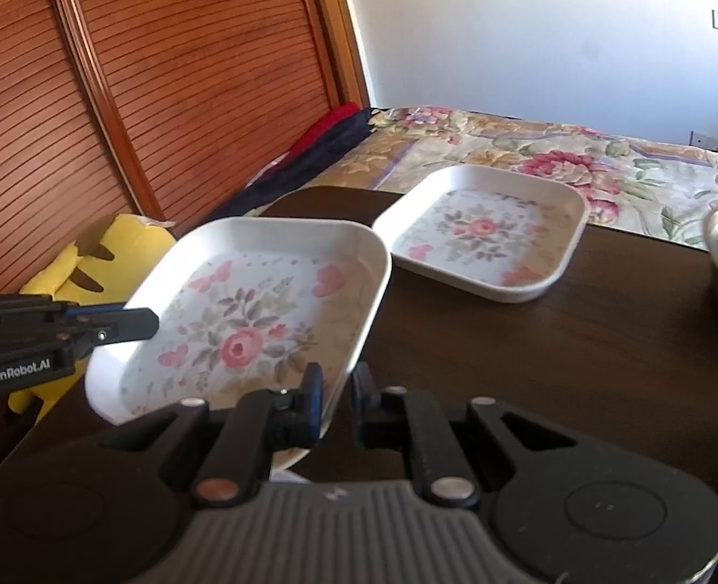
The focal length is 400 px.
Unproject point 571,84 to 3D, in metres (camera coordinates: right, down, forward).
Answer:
(0.972, -0.924, 1.426)

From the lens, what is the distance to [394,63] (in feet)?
5.998

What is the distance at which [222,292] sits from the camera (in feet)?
0.643

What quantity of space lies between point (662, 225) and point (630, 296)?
2.090 feet

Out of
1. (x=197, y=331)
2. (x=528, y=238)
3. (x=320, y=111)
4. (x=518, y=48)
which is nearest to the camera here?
(x=197, y=331)

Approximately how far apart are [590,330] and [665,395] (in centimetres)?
6.1

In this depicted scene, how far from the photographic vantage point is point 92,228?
1.882 ft

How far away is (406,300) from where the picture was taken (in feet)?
0.838

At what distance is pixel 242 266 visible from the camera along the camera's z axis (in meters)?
0.206

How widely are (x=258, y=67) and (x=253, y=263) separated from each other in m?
0.871

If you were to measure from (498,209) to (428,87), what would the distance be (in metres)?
1.828

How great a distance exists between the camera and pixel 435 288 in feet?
0.846

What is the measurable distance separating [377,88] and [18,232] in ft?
6.290

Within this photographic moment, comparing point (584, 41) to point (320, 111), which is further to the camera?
point (584, 41)

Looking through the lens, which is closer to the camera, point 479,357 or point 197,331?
point 197,331

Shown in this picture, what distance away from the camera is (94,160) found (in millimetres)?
621

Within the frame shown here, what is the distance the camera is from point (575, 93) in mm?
1444

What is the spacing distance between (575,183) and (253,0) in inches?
35.19

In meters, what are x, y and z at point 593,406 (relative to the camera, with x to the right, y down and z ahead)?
(0.118, 0.058, 0.169)

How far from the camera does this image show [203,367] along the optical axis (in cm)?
16.6

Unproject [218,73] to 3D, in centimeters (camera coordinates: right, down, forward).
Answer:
(-31.6, -49.9, 76.9)

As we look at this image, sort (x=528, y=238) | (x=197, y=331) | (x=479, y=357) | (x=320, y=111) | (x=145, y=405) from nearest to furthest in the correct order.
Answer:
(x=145, y=405) < (x=197, y=331) < (x=479, y=357) < (x=528, y=238) < (x=320, y=111)

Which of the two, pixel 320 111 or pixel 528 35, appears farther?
pixel 528 35
